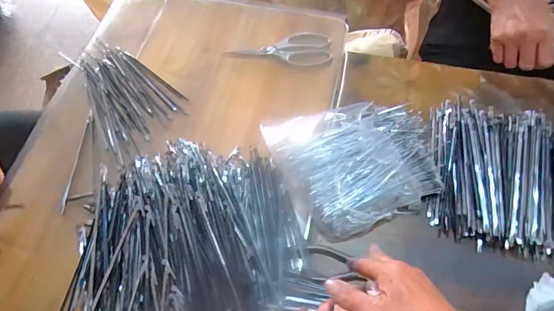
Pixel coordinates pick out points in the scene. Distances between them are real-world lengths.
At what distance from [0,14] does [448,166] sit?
1.936 meters

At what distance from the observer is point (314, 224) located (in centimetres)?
57.2

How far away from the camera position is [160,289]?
47.9 centimetres

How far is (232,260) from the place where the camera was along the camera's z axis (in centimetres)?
49.4

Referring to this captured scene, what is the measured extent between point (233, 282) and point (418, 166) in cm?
29.9

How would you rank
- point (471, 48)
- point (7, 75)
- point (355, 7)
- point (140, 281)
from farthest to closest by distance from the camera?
1. point (7, 75)
2. point (355, 7)
3. point (471, 48)
4. point (140, 281)

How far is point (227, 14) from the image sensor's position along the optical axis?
774 mm

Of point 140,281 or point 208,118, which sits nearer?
point 140,281

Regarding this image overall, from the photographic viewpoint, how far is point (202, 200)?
19.73 inches

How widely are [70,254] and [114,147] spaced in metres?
0.176

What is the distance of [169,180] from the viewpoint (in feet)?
1.668

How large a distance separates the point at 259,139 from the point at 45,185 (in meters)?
0.349

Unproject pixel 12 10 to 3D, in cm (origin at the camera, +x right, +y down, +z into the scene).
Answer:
(-117.4, -64.7, 172.3)

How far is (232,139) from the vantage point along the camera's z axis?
64.9 cm

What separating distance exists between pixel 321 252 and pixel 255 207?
0.112 m

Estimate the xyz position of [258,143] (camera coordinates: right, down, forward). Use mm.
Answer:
(-30, -20, 643)

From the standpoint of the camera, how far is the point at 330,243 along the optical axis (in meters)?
0.556

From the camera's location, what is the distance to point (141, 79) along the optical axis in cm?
70.7

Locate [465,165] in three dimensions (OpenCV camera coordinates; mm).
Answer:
(278, 15, 574)

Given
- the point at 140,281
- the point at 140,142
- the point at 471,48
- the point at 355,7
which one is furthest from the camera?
the point at 355,7

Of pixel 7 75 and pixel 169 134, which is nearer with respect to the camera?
pixel 169 134

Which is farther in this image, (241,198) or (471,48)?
(471,48)

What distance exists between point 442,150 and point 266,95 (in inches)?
11.99
